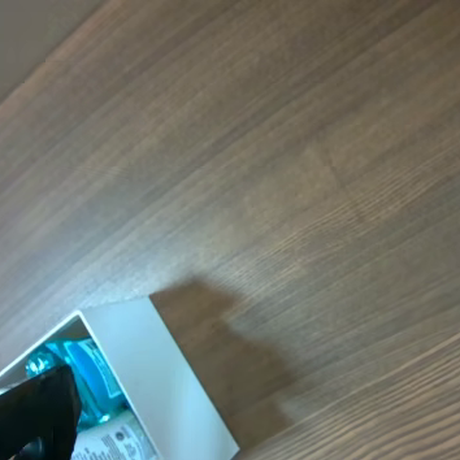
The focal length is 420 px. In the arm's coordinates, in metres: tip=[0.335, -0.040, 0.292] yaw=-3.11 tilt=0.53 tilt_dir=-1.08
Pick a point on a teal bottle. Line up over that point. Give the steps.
Teal bottle: at (103, 402)
Going straight down, the gripper lands at: (376, 282)
Error right in the picture ~ -0.213 m
Error up in the picture ~ -0.096 m
Picture right, in the arm's axes = (cos(yaw), sin(yaw)) = (cos(-3.11), sin(-3.11)) = (-1.000, -0.032)
Picture up, in the arm's axes = (-sin(yaw), cos(yaw)) = (0.032, -1.000)
Move = error right * picture right + error up * picture up = -0.213 * (-1.000, -0.032) + (-0.096) * (0.032, -1.000) = (0.210, 0.103) m
Target = tip + move = (0.335, -0.040) + (0.210, 0.103) = (0.545, 0.063) m
Length of the move = sqrt(0.210**2 + 0.103**2) = 0.234 m
Lined up before moving (within 0.02 m)? 0.234 >= 0.02, so no
